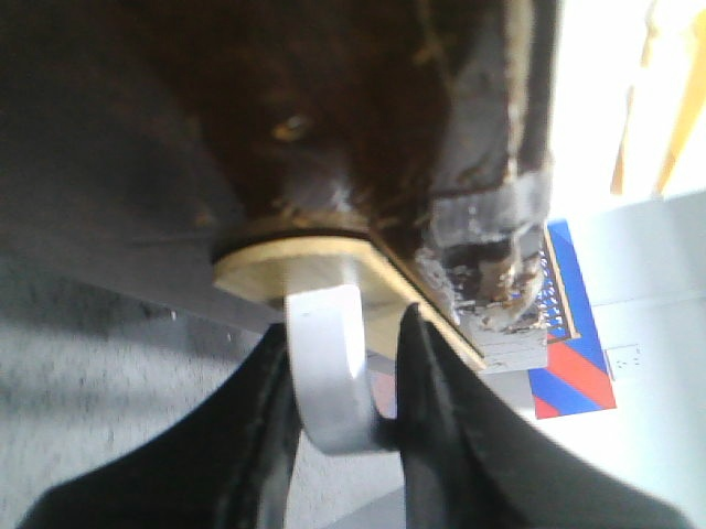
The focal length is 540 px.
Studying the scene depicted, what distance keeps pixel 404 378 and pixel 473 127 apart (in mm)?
60

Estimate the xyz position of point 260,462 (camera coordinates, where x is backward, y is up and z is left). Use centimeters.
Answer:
(-7.7, -3.2, 1.3)

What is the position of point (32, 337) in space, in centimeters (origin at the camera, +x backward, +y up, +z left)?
(-22.3, -4.0, 13.2)

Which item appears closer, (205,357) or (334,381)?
(334,381)

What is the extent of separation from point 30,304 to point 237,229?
7.18 inches

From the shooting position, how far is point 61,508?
0.197ft

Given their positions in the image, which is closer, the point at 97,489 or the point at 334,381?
the point at 97,489

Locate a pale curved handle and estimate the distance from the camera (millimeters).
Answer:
[329,369], 101 millimeters

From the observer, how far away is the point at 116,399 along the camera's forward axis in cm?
25.8

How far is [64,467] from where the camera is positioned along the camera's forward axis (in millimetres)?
224

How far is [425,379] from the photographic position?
9.8 centimetres

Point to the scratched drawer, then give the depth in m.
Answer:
(332,122), 0.065 m

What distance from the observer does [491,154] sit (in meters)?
0.08

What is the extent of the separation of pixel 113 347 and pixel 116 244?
20.0cm

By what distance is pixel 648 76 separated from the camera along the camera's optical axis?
0.09m

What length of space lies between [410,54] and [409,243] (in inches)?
1.99

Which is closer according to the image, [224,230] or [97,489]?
[97,489]

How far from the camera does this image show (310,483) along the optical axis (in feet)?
1.40

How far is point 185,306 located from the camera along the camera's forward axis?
0.12 meters
